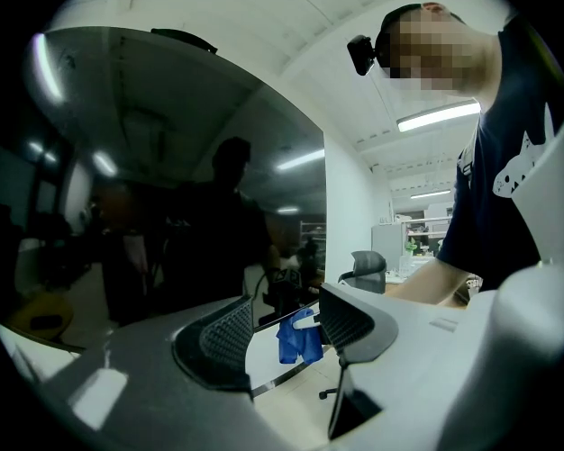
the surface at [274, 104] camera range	0.34 m.
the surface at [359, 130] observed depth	1.66 m.
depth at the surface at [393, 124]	1.36 m.
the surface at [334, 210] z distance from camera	1.33 m.
